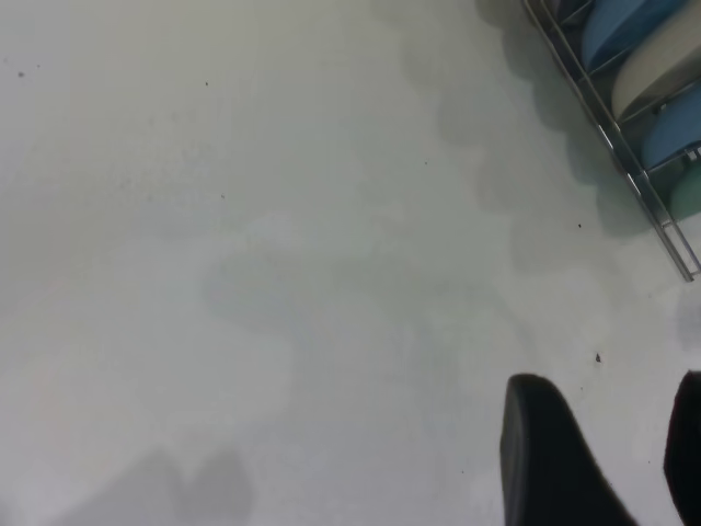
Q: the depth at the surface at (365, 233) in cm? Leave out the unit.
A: 29.8
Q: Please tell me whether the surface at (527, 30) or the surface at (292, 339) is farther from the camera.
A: surface at (527, 30)
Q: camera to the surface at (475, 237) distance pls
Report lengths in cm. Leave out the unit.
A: 34.0
